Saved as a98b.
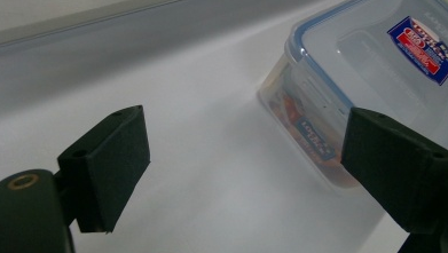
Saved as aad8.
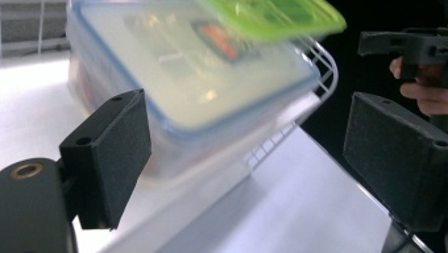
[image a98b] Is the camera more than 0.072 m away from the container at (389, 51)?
yes
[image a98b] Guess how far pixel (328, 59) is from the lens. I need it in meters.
0.147 m or so.
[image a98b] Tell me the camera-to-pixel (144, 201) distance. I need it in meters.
Depth: 0.152 m.
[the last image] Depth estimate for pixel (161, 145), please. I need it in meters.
I'd say 0.154 m.
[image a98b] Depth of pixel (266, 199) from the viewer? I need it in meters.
0.174 m or so.
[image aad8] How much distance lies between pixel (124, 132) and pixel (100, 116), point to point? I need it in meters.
It comes to 0.008 m.
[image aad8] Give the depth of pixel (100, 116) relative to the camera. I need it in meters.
Approximately 0.084 m.
